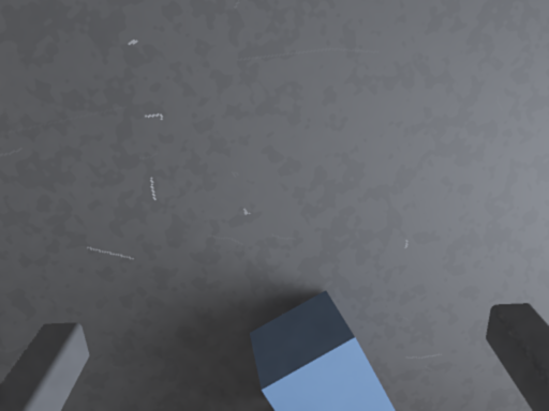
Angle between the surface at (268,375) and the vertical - 0 degrees
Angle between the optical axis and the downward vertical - 18 degrees
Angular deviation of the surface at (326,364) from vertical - 90 degrees
